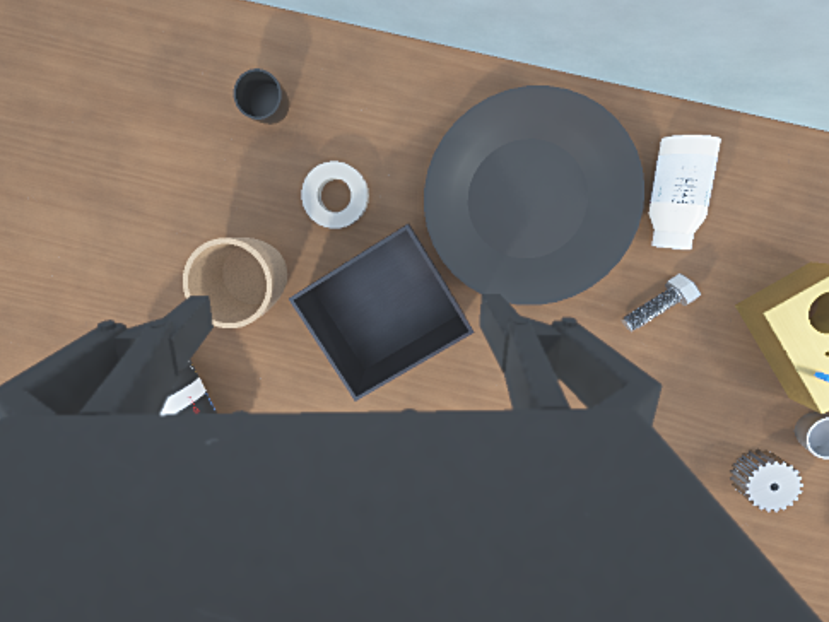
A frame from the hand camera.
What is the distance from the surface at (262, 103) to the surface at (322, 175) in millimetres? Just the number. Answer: 90
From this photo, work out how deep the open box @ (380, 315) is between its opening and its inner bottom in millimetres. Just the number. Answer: 70
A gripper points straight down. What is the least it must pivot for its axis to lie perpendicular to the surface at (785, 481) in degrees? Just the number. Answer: 2
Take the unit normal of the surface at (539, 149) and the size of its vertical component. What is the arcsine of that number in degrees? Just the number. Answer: 90
